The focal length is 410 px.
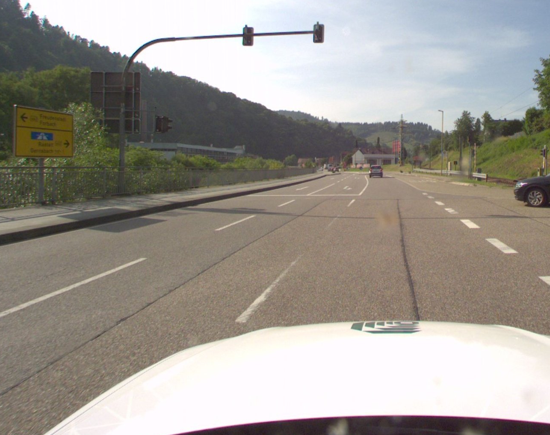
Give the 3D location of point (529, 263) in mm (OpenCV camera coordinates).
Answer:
(3872, 749, 5737)

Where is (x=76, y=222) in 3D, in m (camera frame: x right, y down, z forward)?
(-4.67, 0.04, 11.97)

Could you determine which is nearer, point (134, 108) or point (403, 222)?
point (403, 222)

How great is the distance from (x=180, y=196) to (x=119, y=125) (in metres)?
3.73

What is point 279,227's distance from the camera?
10.8 m

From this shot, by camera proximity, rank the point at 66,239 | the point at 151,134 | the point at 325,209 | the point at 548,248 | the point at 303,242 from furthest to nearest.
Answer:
the point at 151,134
the point at 325,209
the point at 66,239
the point at 303,242
the point at 548,248

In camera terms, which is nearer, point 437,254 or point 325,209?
point 437,254

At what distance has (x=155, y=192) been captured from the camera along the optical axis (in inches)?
857

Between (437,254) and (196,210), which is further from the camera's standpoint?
(196,210)

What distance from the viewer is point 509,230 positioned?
8.71 meters

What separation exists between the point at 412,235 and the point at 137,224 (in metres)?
7.37

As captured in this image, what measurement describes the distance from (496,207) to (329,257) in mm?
9527

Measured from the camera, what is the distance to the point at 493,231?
871 centimetres

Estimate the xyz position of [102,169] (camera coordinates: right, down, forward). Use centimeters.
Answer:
(-704, -216, 2011)

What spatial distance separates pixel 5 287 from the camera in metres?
6.49

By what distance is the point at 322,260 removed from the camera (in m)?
6.88

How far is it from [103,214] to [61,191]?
590cm

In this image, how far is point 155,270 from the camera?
692 cm

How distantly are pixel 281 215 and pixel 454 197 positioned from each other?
367 inches

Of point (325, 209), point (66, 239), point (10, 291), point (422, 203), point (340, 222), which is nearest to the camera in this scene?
point (10, 291)

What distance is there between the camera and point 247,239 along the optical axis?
9.25 m

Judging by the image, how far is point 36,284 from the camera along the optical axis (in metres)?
6.54

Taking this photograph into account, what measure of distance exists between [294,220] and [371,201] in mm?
6451
